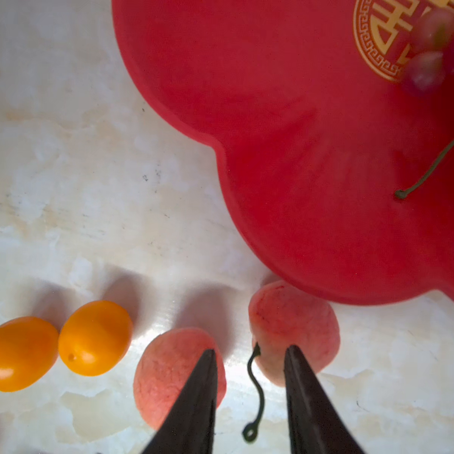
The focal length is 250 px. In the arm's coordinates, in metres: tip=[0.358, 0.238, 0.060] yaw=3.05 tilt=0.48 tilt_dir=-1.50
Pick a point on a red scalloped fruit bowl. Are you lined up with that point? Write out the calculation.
Red scalloped fruit bowl: pixel (266, 76)
Where the gripper would land: (251, 340)
Offset right in the image: about 0.007 m
Offset up in the image: about 0.115 m
Image right, in the arm's axes = (cos(yaw), sin(yaw)) = (cos(3.05), sin(3.05)) = (-0.996, 0.091)
Image up, in the arm's axes = (-sin(yaw), cos(yaw)) = (-0.091, -0.996)
Move = offset right * image right + offset up * image up = 0.007 * (-0.996, 0.091) + 0.115 * (-0.091, -0.996) = (-0.017, -0.114) m
Target = tip + move = (0.358, 0.238) + (-0.017, -0.114) = (0.341, 0.124) m
Distance to move = sqrt((-0.017)^2 + (-0.114)^2) = 0.115 m
Lined up (within 0.02 m)? 0.115 >= 0.02, so no
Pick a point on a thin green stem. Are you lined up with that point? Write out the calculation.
Thin green stem: pixel (400, 194)
Where the gripper would land: (251, 340)
Offset right in the image: about 0.067 m
Offset up in the image: about 0.059 m
Image right, in the arm's axes = (cos(yaw), sin(yaw)) = (cos(3.05), sin(3.05)) = (-0.996, 0.091)
Image up, in the arm's axes = (-sin(yaw), cos(yaw)) = (-0.091, -0.996)
Move = offset right * image right + offset up * image up = 0.067 * (-0.996, 0.091) + 0.059 * (-0.091, -0.996) = (-0.072, -0.053) m
Target = tip + move = (0.358, 0.238) + (-0.072, -0.053) = (0.286, 0.185) m
Distance to move = sqrt((-0.072)^2 + (-0.053)^2) = 0.089 m
Lined up (within 0.02 m)? 0.089 >= 0.02, so no
